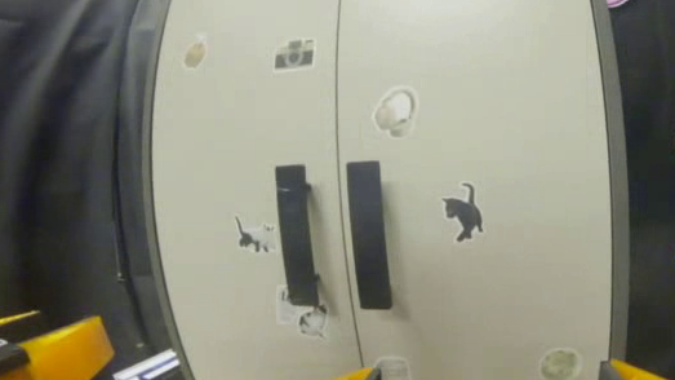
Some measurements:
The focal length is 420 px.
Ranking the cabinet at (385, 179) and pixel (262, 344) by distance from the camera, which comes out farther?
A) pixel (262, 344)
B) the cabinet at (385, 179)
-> A)
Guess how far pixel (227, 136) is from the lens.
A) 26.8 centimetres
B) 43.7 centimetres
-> B)
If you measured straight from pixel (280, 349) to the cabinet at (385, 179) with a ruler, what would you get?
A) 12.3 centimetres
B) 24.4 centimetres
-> B)
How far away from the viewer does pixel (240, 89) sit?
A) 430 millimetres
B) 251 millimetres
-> A)
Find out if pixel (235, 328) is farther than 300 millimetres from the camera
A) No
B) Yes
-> B)
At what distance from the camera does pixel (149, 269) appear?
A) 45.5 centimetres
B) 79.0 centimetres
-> B)
